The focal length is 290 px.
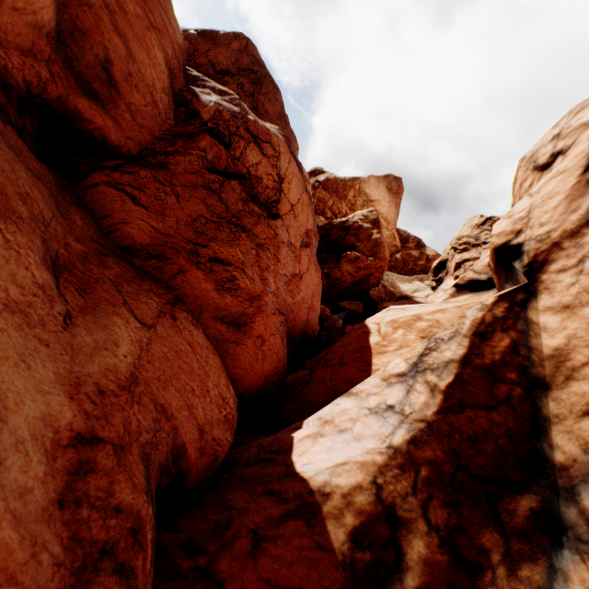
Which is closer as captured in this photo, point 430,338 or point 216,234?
point 430,338

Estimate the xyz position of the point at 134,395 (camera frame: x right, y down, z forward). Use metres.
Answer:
(-2.87, 1.81, 5.30)

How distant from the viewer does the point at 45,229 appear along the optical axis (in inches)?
238

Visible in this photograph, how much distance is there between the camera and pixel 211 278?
991cm

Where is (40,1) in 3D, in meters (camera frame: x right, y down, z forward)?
(-7.02, -8.09, 8.12)

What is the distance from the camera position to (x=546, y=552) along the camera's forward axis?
535 cm

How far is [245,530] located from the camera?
5.51 m

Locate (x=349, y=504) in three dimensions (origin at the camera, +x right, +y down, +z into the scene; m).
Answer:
(1.09, 4.17, 5.84)

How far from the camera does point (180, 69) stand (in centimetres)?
1556

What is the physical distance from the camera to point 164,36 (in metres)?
13.9

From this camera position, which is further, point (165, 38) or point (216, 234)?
point (165, 38)

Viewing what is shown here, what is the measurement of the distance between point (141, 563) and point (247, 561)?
2.02 meters

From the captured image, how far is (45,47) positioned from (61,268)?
795 cm

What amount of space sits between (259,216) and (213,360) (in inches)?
345

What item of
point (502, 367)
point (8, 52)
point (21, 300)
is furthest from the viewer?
point (8, 52)

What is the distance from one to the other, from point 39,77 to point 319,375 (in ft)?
45.1

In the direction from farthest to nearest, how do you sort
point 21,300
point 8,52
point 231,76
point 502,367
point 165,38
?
point 231,76 → point 165,38 → point 8,52 → point 502,367 → point 21,300

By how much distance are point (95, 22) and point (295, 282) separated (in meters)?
12.9

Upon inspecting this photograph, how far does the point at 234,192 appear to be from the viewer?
14.8 metres

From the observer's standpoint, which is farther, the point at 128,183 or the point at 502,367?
the point at 128,183

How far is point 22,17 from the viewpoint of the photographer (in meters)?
8.01

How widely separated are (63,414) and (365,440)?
19.9 ft

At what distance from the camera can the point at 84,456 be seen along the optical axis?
4012 millimetres
